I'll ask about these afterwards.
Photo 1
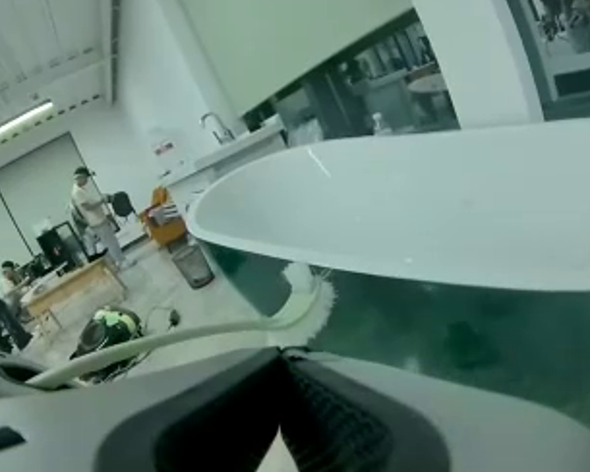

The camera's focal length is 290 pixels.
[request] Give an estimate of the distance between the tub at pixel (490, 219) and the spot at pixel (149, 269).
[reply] approximately 3.14 m
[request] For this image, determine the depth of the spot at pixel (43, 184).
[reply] approximately 4.00 m
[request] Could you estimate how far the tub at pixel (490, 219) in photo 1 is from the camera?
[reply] approximately 0.75 m
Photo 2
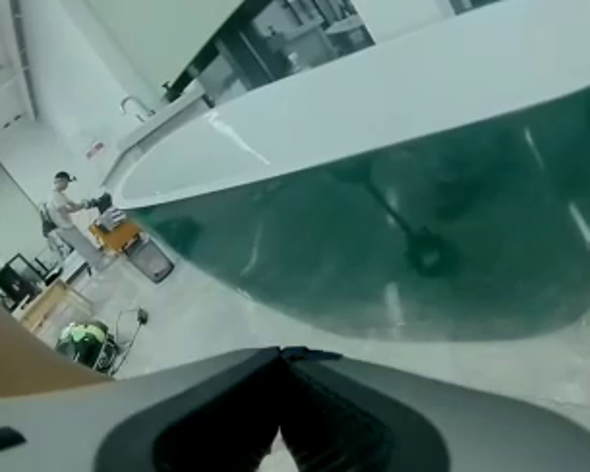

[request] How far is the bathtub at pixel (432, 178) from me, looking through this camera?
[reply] approximately 0.27 m
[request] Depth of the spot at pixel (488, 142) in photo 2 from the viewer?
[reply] approximately 0.22 m
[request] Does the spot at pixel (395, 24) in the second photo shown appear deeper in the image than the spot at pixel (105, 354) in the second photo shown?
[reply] no
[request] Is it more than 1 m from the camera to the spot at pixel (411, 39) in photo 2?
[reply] no
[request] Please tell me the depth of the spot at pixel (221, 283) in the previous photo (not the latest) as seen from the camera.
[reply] approximately 1.95 m
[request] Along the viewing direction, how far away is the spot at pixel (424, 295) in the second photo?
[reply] approximately 0.45 m
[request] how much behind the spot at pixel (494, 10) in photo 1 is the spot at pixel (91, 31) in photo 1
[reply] approximately 2.04 m
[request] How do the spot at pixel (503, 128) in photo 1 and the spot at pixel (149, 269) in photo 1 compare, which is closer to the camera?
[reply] the spot at pixel (503, 128) in photo 1
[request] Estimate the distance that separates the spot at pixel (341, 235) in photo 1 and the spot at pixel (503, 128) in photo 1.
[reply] approximately 0.64 m
